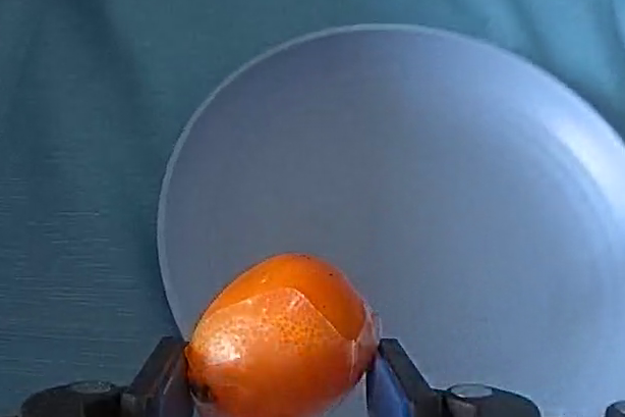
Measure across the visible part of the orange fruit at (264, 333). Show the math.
True size ≈ 3.0 cm
Endpoints: (227, 286), (326, 410)
Size in the image = √((326 - 227)² + (410 - 286)²) = 159 px
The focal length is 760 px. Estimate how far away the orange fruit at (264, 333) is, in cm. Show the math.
Depth = focal length · true size / size in the image = 760 · 3.0 / 159 = 14.3 cm
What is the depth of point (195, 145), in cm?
28.0
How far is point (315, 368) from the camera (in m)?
0.133
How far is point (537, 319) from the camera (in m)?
0.275
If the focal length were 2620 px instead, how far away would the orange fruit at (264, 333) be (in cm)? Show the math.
Depth = focal length · true size / size in the image = 2620 · 3.0 / 159 = 49.4 cm
